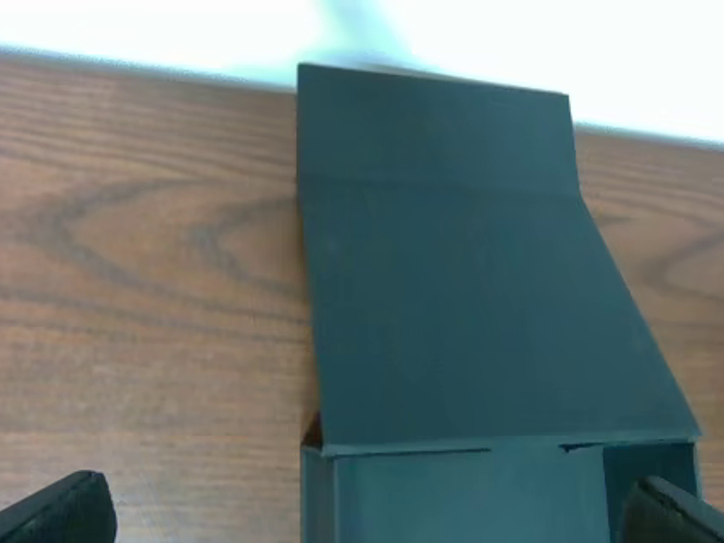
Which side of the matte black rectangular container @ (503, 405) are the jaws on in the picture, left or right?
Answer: left
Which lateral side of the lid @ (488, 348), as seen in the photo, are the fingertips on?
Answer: left
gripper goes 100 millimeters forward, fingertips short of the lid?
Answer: yes
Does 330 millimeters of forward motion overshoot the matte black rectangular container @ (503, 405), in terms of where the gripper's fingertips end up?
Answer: yes
